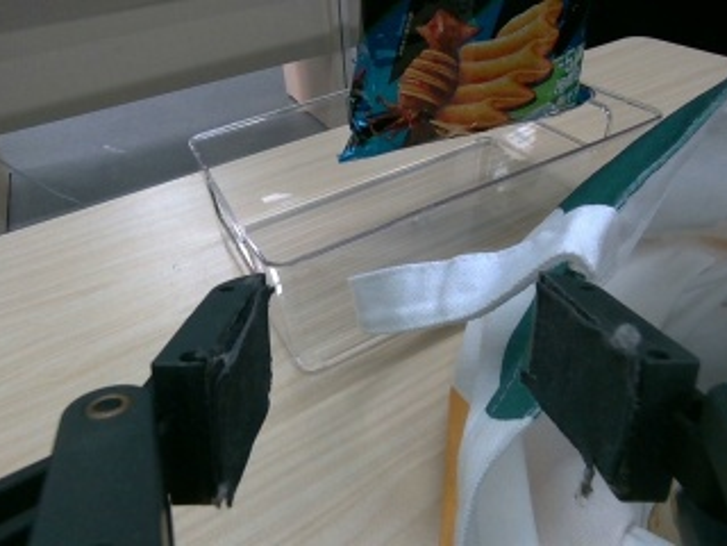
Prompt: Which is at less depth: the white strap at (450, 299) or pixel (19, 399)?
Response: The white strap at (450, 299)

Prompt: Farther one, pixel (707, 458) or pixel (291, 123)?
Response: Pixel (291, 123)

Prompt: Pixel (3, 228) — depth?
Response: 148.2 centimetres

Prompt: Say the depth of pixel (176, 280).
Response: 33.3 centimetres

